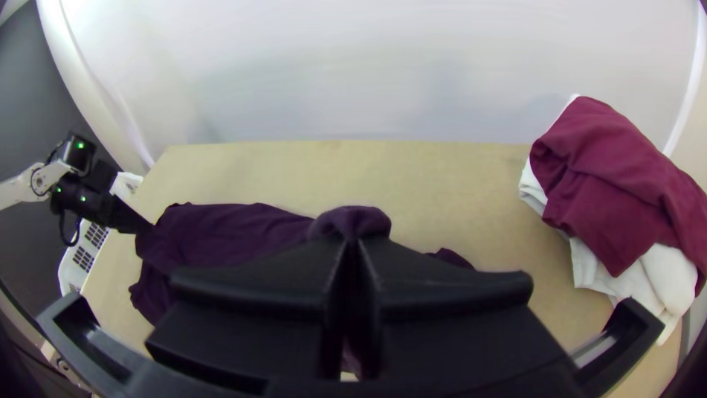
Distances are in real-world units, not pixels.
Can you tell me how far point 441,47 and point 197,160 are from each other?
1.914ft

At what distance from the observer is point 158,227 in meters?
0.350

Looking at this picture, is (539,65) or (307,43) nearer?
(539,65)

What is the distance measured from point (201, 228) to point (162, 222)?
101mm

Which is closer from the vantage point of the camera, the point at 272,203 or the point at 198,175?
the point at 272,203

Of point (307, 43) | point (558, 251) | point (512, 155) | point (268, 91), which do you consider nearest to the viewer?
point (558, 251)

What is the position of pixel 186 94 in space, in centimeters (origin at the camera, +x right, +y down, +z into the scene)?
(-46.1, -27.1, 54.4)

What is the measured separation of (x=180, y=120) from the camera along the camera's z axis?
0.638 m

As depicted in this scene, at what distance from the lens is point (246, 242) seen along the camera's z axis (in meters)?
0.316

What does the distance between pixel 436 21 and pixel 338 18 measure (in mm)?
156

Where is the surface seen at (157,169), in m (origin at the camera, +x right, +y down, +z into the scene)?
(-0.581, -0.068, 0.589)

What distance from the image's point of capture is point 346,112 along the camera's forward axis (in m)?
0.489

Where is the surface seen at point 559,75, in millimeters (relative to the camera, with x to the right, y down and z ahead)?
(355, -196, 290)

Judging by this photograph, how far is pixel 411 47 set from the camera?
1.147ft

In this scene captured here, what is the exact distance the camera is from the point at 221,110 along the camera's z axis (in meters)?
0.568

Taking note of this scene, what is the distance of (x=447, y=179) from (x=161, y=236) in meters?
0.458

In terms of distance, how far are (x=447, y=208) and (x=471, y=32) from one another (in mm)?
270

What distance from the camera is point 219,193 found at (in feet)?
1.438

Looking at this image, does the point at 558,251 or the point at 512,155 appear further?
the point at 512,155

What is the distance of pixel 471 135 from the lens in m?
0.446

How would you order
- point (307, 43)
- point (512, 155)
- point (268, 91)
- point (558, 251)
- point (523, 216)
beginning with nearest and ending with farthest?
1. point (558, 251)
2. point (523, 216)
3. point (512, 155)
4. point (307, 43)
5. point (268, 91)

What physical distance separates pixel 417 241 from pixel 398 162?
135 millimetres

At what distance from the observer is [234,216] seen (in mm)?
344
